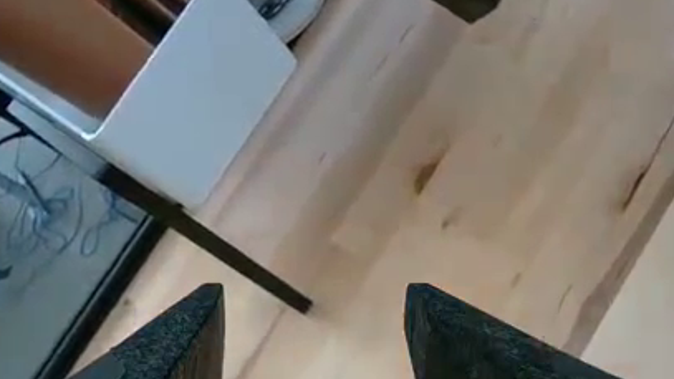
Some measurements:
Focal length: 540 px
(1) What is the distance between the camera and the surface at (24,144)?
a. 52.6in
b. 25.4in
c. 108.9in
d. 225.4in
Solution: c
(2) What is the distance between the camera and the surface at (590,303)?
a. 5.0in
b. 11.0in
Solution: b
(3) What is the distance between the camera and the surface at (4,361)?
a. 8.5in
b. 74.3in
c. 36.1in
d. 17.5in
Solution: b
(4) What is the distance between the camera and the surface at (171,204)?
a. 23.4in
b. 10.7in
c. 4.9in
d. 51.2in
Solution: b
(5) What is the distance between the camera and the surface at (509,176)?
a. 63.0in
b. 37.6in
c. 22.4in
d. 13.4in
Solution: d
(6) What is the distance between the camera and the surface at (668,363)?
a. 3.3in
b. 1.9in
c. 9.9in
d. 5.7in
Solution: c
